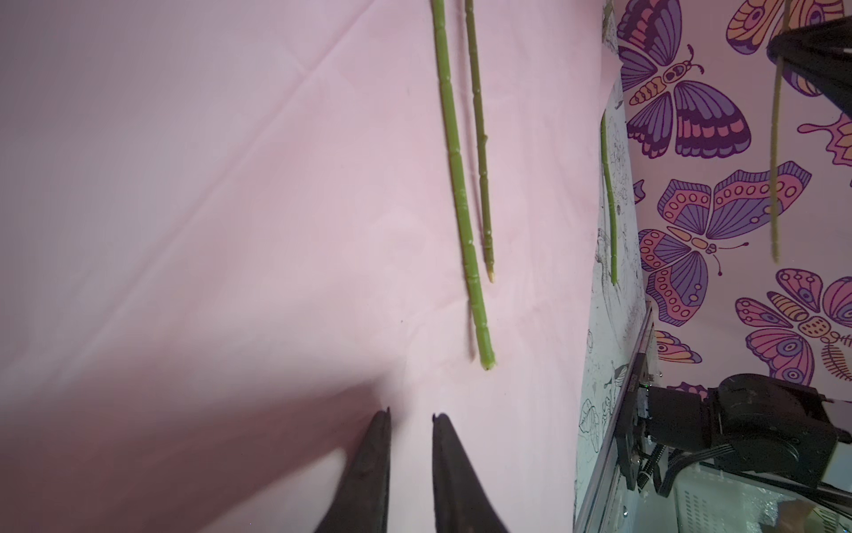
<question>Robot self-check: advance 1.4in in gripper direction; still short of the stem at pixel (451, 128)?</question>
<answer>Yes.</answer>
<question>Tell me whether the stem at pixel (451, 128) is left or right of the end effector.</question>
<answer>right</answer>
<question>What direction, left or right, puts the gripper in line with the pink paper sheet at pixel (232, 285)?</question>
<answer>left</answer>
<question>Determine the vertical component, in the gripper camera image, of the stem at pixel (451, 128)'s offset from the gripper's pointing line. [inches] Roughly is fine.</question>
<answer>up: 3</answer>
